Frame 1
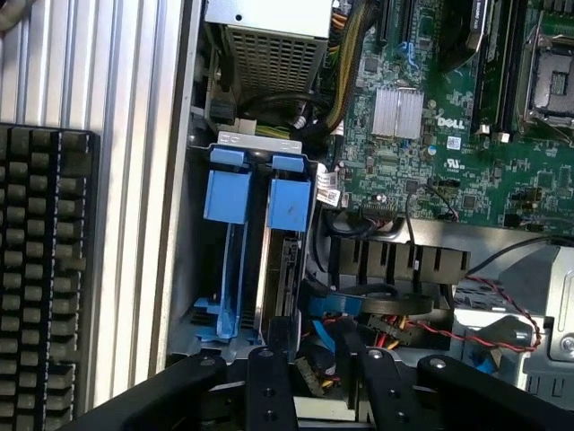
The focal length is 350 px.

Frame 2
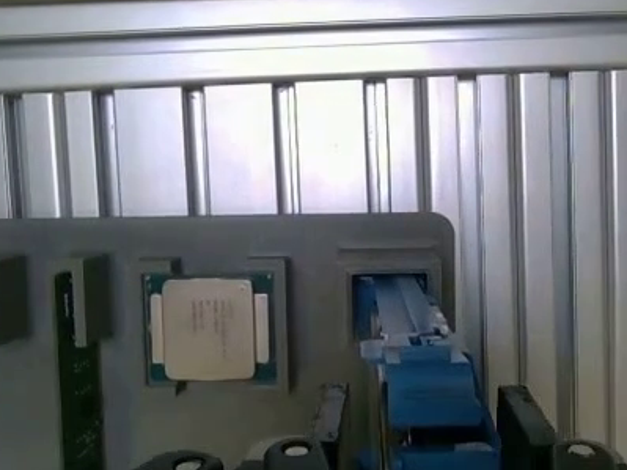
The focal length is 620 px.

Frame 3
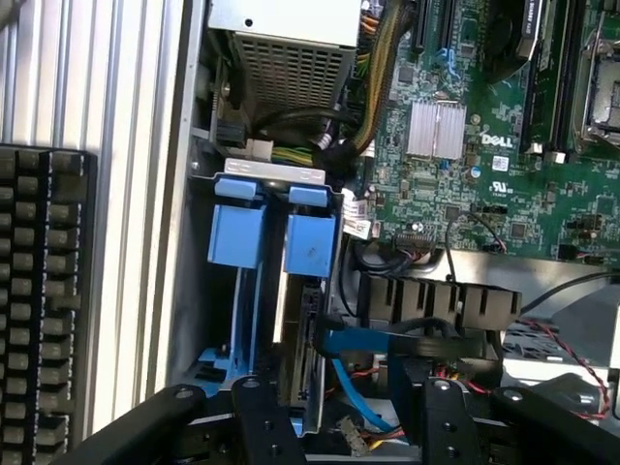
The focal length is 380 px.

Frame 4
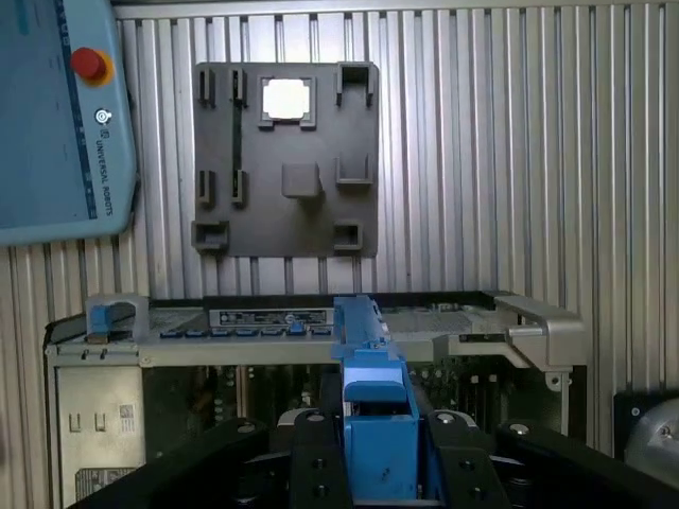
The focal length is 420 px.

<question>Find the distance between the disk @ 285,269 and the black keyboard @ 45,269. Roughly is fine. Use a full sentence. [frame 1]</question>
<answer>From the disk @ 285,269 to the black keyboard @ 45,269 it is 24 centimetres.</answer>
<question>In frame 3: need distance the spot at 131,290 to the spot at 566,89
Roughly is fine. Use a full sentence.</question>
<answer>A string stretched from the spot at 131,290 to the spot at 566,89 would measure 40 centimetres.</answer>
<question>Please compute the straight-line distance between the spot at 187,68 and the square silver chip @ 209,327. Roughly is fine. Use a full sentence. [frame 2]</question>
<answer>distance from the spot at 187,68 to the square silver chip @ 209,327 is roughly 11 centimetres</answer>
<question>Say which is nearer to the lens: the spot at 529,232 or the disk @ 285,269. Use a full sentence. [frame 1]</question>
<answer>Looking at the spot at 529,232 and the disk @ 285,269, the camera sits closer to the disk @ 285,269.</answer>
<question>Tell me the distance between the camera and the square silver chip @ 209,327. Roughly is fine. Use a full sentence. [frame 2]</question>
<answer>The square silver chip @ 209,327 appears at a camera distance of 26 centimetres.</answer>
